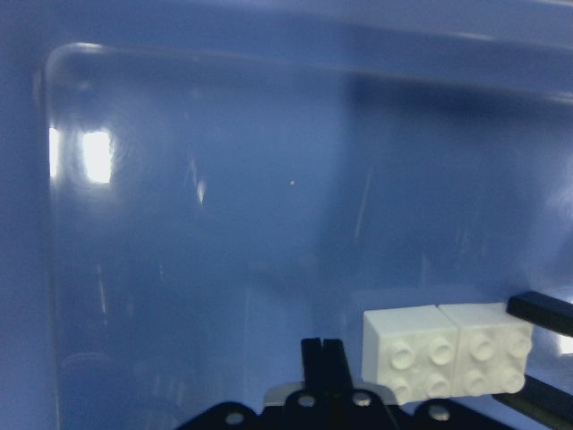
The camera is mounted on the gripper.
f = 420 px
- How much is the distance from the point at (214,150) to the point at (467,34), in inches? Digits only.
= 3.6
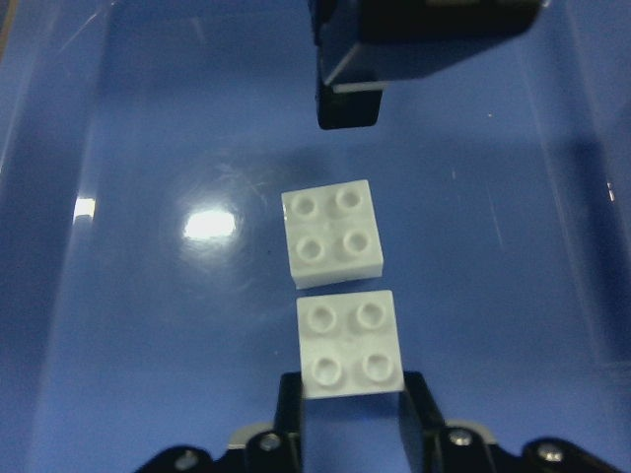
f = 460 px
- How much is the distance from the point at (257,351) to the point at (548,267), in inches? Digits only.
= 4.3
